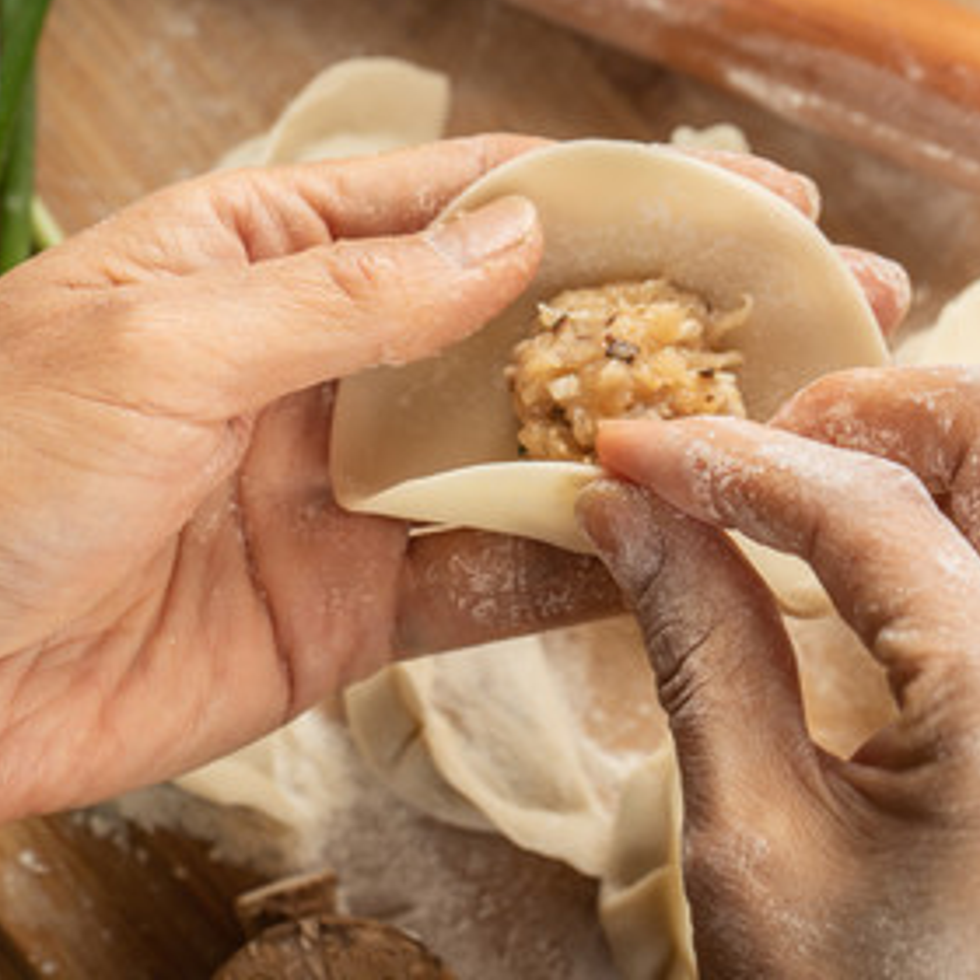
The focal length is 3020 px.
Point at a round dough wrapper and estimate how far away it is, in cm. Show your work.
Location: (593, 239)
Endpoints: (334, 484), (796, 211)
Size in the image = sqrt((796 - 334)^2 + (484 - 211)^2) = 537 px
True size: about 8.5 cm
Depth = focal length * true size / size in the image = 3020 * 8.5 / 537 = 47.8 cm
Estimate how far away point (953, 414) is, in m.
0.432
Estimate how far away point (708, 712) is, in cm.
42.0
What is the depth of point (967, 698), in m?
0.390
